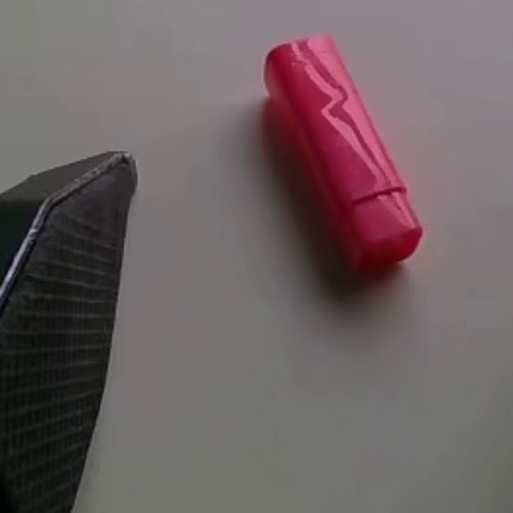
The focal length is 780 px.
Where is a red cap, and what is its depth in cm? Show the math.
Pixel: (341, 152)
Edges: (283, 43), (395, 266)
Size in pixels = √((395 - 283)² + (266 - 43)²) = 250 px
Actual size ≈ 3.4 cm
Distance = focal length × actual size / size in pixels = 780 × 3.4 / 250 = 10.6 cm
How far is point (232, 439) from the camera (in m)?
0.091
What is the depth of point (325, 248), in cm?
10.5
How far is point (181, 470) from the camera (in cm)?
8.9
